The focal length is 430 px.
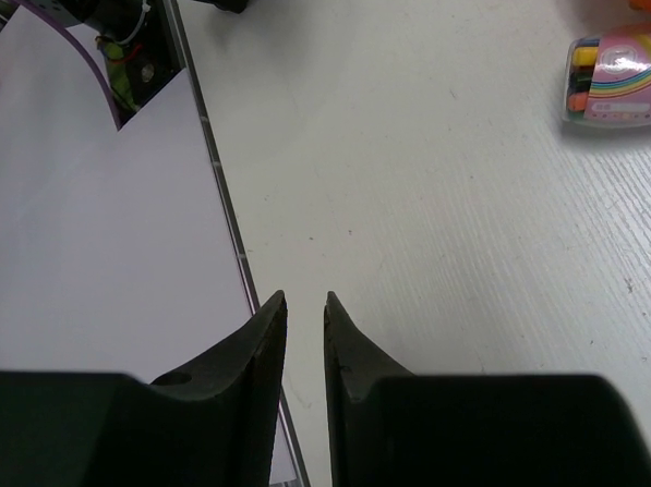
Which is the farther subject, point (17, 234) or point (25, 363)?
point (17, 234)

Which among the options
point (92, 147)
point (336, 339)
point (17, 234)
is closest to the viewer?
point (336, 339)

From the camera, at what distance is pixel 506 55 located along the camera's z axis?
279 millimetres

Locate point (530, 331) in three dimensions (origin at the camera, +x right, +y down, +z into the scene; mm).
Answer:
(123, 53, 254)

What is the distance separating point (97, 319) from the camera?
48.5 cm

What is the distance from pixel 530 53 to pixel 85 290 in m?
0.508

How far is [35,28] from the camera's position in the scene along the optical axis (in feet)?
2.120

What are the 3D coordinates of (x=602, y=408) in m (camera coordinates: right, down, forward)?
(0.021, 0.013, 0.032)

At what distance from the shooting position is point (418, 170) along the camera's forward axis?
11.88 inches

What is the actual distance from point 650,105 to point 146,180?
0.433 m

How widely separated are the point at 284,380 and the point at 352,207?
0.150m

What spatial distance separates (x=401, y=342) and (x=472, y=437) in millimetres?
273

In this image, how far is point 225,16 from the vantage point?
42.4cm

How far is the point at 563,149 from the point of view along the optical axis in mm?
255

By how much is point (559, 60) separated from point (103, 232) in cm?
47.7

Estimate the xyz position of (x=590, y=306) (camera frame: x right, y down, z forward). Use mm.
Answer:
(150, 36, 239)

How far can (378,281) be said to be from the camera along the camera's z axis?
0.308m

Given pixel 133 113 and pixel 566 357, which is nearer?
pixel 566 357

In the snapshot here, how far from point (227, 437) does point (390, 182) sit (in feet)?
0.891

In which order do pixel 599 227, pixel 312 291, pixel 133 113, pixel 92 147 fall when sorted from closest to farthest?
pixel 599 227, pixel 312 291, pixel 133 113, pixel 92 147

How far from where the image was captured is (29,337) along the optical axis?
1.860 feet

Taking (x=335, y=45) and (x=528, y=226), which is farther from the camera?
(x=335, y=45)

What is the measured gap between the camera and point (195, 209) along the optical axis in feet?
1.362
